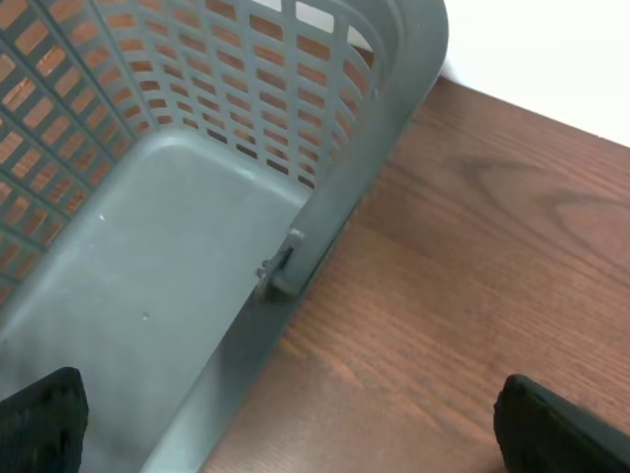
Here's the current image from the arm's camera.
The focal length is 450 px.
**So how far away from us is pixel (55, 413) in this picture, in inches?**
3.2

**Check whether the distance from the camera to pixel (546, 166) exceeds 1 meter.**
No.

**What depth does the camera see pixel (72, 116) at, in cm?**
36.9

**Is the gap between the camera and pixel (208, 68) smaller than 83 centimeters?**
Yes.

